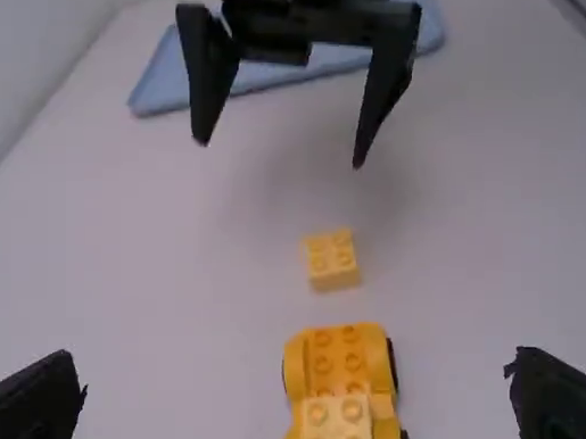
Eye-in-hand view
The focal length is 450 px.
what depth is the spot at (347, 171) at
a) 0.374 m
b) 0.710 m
a
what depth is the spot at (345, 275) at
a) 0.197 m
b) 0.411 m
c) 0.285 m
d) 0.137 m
c
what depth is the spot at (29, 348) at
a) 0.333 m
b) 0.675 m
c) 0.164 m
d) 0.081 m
a
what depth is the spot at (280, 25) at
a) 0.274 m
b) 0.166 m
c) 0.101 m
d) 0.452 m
a
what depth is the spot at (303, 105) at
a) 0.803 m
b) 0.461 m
b
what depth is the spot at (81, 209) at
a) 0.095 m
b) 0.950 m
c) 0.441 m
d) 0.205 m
c
